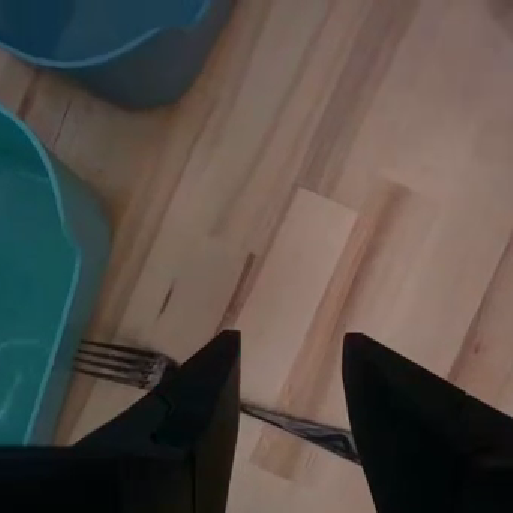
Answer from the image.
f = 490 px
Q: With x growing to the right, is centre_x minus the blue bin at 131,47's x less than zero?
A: no
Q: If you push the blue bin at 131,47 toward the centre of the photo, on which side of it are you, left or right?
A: left
